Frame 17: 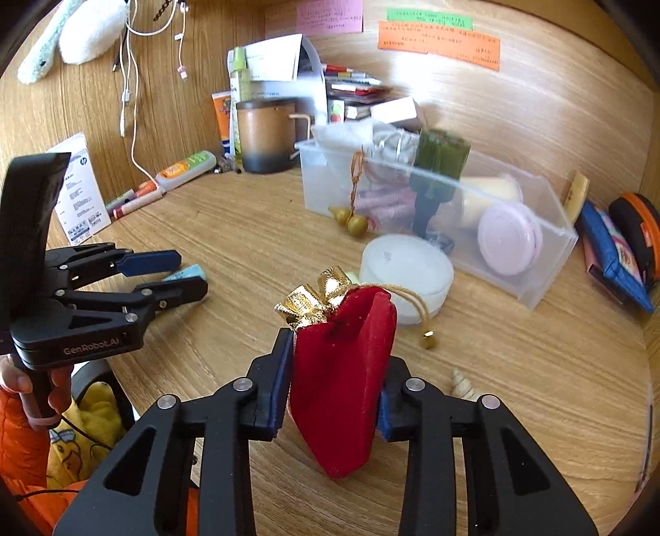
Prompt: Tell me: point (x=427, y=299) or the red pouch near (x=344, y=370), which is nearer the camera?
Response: the red pouch near (x=344, y=370)

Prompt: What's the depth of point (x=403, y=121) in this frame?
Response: 32 cm

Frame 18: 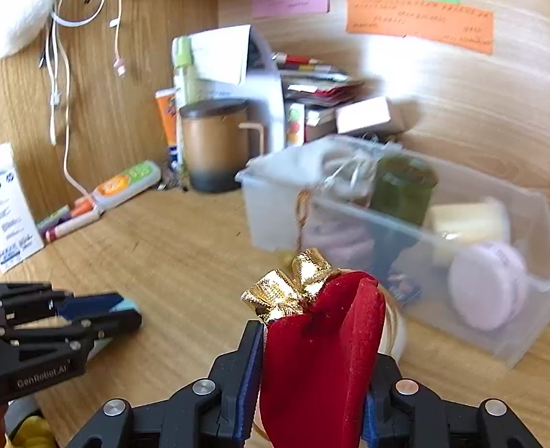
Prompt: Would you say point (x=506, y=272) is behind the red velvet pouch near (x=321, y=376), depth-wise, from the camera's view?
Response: yes

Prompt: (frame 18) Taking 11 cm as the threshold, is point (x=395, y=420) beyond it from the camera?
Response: no

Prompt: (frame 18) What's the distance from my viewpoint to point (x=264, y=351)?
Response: 10 cm

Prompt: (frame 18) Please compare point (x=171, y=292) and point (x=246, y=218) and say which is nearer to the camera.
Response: point (x=171, y=292)

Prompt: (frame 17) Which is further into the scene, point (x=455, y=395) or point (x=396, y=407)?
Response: point (x=455, y=395)

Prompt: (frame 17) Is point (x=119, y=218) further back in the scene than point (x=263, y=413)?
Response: yes

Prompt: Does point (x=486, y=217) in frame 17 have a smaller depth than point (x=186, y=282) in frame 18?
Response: yes

